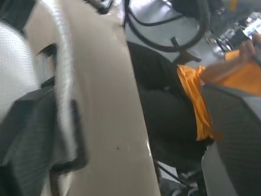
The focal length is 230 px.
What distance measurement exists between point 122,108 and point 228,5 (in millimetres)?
182

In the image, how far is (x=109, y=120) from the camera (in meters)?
0.227

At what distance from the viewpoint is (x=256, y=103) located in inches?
3.10

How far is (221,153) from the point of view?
0.302 ft

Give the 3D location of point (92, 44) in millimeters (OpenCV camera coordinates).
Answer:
(-46, -64, 274)

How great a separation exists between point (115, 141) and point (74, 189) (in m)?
0.064

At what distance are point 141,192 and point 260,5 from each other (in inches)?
9.91

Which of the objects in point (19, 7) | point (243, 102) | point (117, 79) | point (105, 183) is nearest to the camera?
point (243, 102)

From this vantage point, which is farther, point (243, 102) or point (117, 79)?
point (117, 79)

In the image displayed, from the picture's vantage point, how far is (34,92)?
8.8 cm

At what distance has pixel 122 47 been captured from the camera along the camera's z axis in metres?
0.322

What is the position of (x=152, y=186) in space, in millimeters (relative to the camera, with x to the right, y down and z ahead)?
(20, 81, 220)

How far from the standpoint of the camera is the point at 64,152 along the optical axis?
0.096 m

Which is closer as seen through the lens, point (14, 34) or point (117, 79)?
point (14, 34)

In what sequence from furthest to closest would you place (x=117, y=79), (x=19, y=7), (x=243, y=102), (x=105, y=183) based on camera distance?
(x=117, y=79) → (x=105, y=183) → (x=19, y=7) → (x=243, y=102)

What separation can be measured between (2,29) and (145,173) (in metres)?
0.177

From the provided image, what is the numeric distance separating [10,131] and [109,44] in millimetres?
251

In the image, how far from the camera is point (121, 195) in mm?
191

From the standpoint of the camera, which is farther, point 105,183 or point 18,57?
point 105,183

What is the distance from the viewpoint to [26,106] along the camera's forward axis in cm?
7.4

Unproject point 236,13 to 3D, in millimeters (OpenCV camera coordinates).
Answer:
(134, -107, 297)

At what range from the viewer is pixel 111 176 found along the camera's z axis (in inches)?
7.63
